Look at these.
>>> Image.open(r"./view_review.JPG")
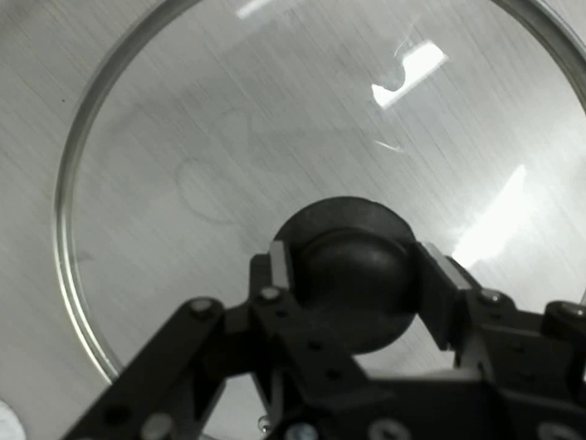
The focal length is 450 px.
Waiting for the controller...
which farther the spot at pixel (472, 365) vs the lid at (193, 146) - The lid at (193, 146).
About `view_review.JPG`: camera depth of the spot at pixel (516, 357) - 9.8 cm.
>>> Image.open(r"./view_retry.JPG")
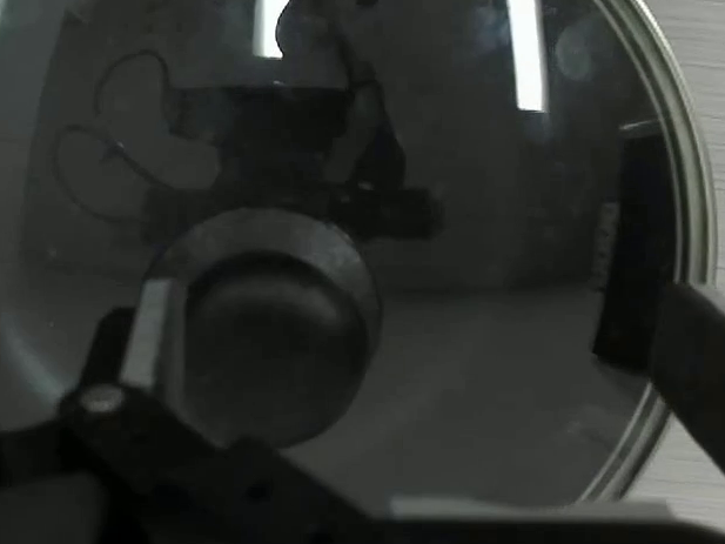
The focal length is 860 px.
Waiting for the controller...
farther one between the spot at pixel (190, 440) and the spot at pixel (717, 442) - The spot at pixel (717, 442).
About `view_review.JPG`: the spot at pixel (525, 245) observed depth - 31.8 cm.
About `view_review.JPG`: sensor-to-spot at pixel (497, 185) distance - 30.4 cm.
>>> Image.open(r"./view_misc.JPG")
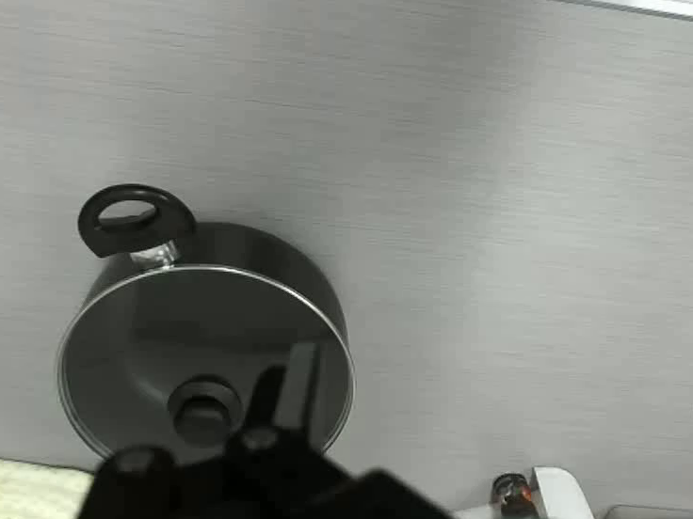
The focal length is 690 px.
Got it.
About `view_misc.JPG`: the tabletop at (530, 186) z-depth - 62.4 cm.
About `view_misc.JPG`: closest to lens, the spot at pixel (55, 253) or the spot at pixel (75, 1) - The spot at pixel (75, 1).
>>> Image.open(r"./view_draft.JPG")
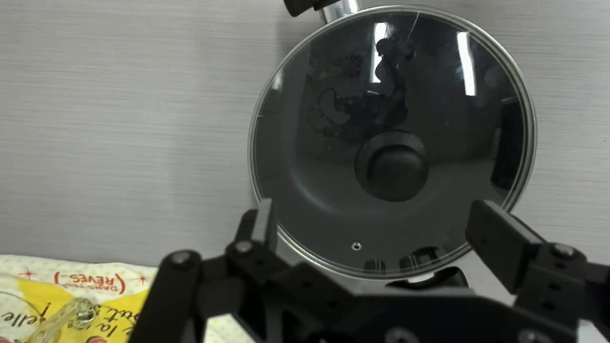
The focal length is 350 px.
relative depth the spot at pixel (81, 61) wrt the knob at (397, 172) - 14.7 cm.
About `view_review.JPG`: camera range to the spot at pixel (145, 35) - 19.0 cm.
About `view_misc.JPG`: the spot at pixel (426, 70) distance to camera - 57.2 cm.
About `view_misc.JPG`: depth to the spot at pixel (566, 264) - 66.5 cm.
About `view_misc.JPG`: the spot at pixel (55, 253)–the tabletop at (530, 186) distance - 43.7 cm.
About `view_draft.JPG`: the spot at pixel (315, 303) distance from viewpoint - 8.6 cm.
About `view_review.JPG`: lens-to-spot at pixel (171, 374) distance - 9.4 cm.
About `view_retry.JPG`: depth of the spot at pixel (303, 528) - 8.9 cm.
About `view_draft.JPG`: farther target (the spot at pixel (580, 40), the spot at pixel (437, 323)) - The spot at pixel (580, 40).
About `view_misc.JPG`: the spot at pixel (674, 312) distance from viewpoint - 69.7 cm.
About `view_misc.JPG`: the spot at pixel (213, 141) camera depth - 59.7 cm.
